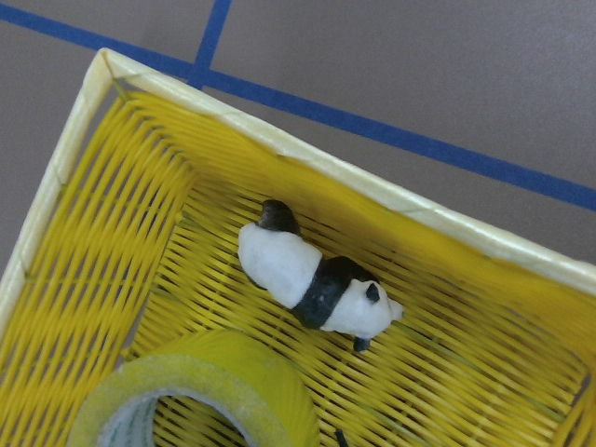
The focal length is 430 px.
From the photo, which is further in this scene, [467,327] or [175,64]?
[175,64]

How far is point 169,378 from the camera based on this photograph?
0.189m

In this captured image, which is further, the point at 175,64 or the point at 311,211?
the point at 175,64

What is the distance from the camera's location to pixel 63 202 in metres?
0.199

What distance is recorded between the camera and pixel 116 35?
26.1 cm

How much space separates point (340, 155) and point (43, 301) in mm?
166

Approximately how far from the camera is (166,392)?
0.625 ft

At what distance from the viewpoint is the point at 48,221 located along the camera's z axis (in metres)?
0.197

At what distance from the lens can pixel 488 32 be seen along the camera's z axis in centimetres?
22.0

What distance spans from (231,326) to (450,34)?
0.641ft

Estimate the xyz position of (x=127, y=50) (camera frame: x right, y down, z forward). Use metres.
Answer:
(-0.104, -0.104, 0.259)

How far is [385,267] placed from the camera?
221 millimetres

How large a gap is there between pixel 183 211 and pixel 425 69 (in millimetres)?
153

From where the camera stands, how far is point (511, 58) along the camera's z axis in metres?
0.218

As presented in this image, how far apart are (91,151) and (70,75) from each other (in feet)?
0.326

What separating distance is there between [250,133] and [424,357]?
0.464ft

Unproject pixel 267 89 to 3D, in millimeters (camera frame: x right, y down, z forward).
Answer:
(-17, -74, 242)

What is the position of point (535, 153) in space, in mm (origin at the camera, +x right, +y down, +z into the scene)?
(119, -34, 215)

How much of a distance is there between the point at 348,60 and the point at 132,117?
0.117 m

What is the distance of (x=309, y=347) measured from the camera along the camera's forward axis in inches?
9.05
